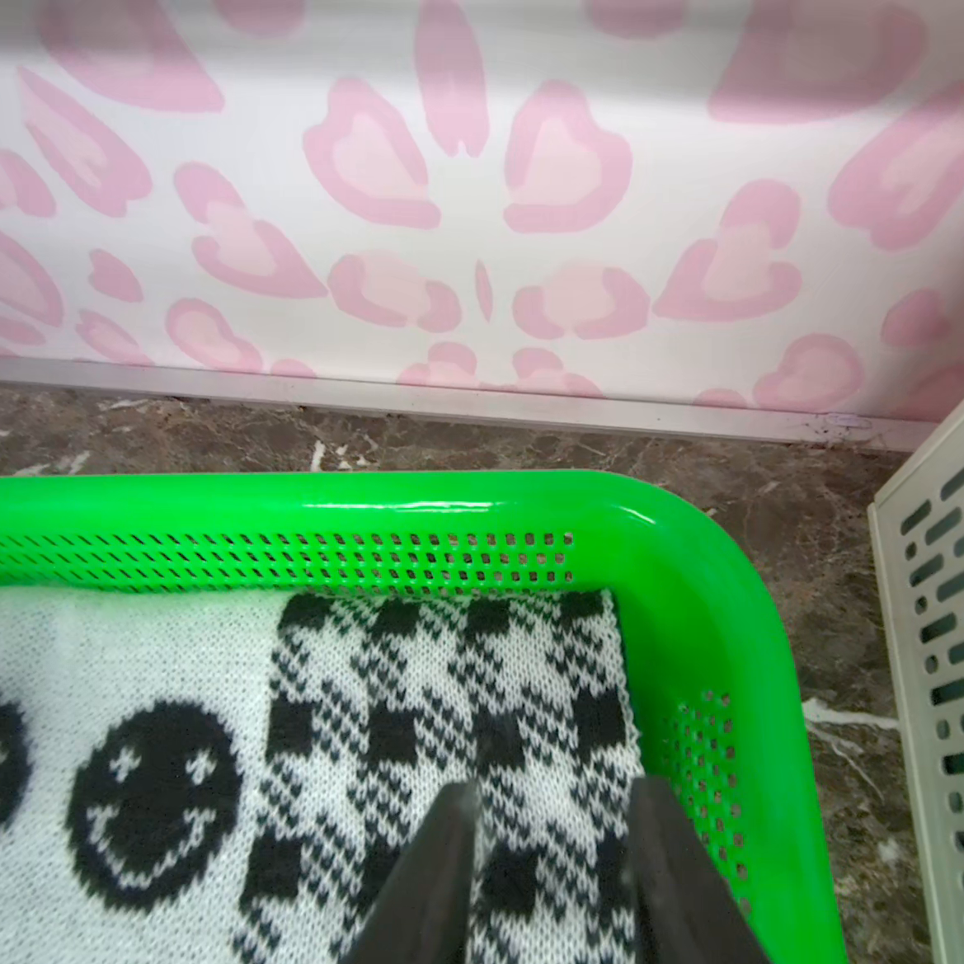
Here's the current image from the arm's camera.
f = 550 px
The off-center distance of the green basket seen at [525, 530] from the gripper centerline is 0.8 centimetres left.
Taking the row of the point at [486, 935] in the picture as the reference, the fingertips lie above it.
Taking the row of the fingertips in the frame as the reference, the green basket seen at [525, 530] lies above it.
